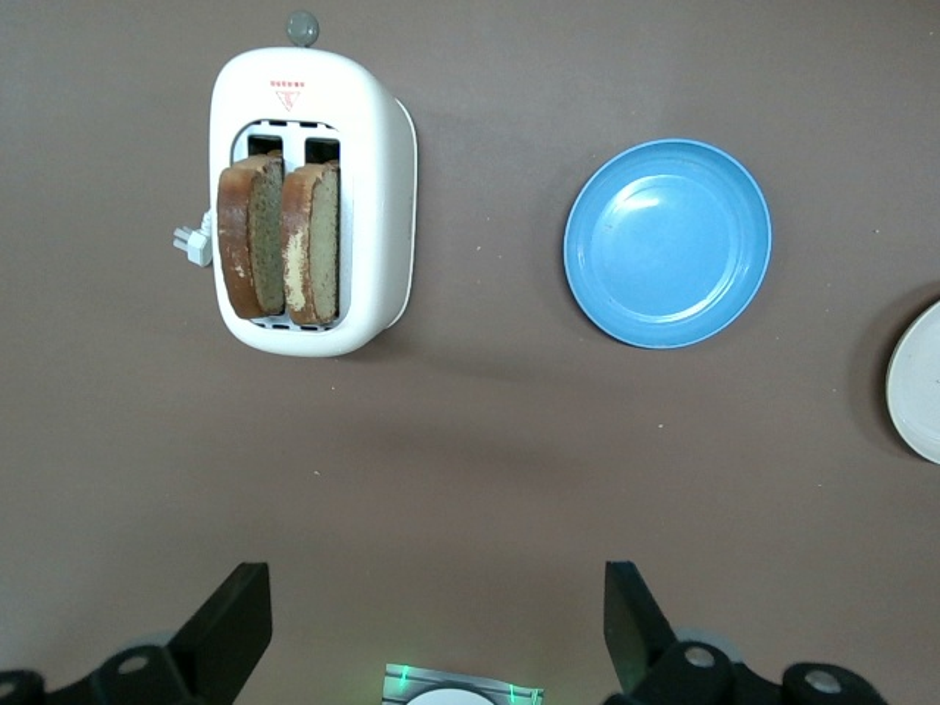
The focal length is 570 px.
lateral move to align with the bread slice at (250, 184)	Left 13.0 cm
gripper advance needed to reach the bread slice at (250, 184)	20.2 cm
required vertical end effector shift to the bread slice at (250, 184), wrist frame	Up 15.4 cm
